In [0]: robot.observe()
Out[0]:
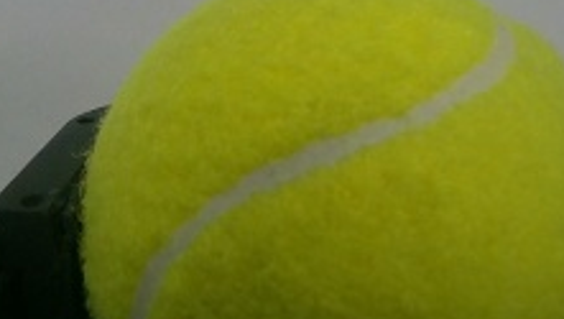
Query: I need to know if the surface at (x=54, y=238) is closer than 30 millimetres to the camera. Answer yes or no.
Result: no
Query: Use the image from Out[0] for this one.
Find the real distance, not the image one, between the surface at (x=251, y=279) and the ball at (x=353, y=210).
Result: 11 millimetres
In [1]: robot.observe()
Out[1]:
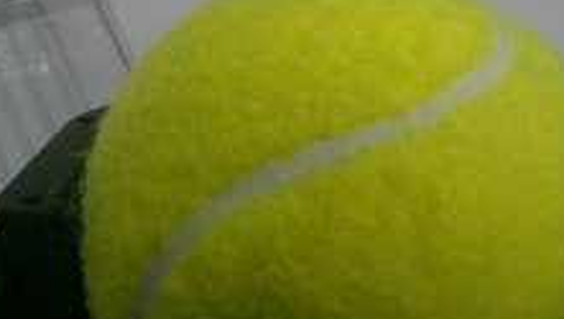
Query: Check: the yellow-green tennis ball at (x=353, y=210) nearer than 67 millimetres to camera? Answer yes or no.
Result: yes
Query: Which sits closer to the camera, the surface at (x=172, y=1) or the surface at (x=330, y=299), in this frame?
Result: the surface at (x=330, y=299)
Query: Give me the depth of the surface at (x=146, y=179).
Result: 57 millimetres
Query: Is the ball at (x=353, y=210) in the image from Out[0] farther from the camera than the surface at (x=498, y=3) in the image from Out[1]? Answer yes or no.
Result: no
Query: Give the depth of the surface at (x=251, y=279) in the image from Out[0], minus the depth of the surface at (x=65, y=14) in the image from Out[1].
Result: -168 millimetres
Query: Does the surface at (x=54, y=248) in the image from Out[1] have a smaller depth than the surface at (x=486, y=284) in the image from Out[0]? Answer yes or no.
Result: no
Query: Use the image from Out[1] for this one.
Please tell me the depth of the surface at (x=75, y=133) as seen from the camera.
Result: 90 millimetres
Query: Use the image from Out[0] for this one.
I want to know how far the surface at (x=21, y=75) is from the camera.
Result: 144 millimetres
